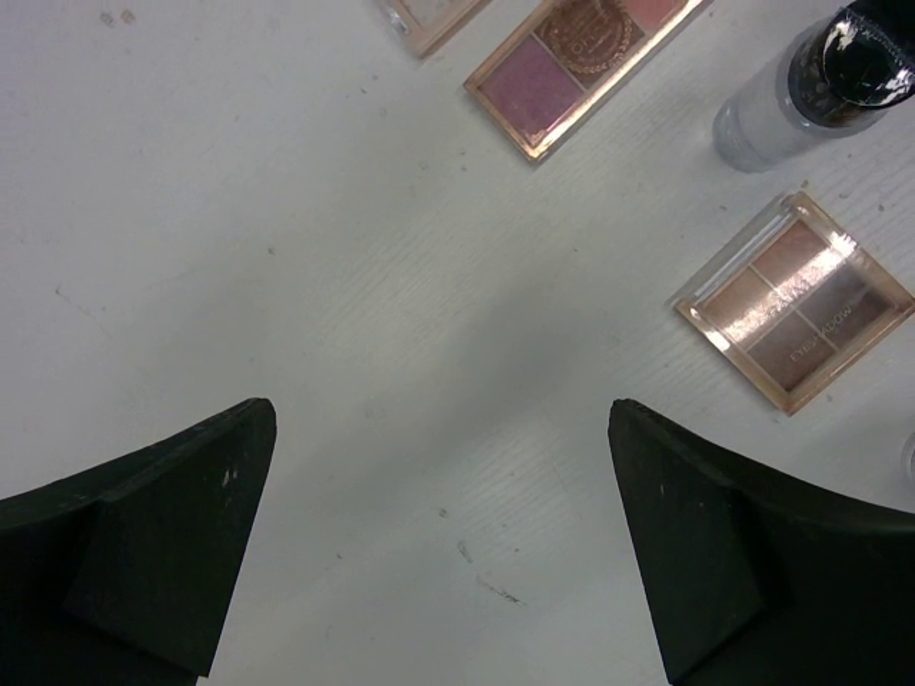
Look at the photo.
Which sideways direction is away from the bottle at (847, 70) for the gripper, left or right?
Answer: Left.
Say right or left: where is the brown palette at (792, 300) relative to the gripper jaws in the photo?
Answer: Right.
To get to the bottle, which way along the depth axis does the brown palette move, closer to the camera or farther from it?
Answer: Closer.
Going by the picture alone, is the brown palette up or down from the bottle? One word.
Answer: Down.
